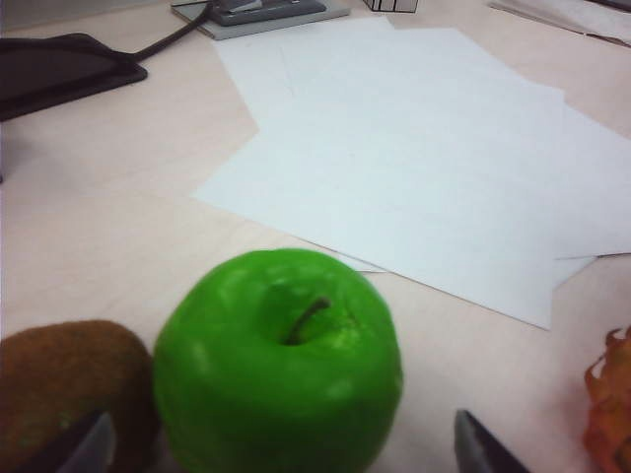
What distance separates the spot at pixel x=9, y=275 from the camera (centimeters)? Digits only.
21.4
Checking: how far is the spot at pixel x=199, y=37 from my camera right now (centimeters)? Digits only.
43.7
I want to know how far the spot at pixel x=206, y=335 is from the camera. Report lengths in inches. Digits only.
4.9
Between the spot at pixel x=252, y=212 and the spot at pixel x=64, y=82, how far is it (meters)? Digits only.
0.195
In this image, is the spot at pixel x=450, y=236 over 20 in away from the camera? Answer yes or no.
no
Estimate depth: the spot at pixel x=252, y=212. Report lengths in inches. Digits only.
10.4
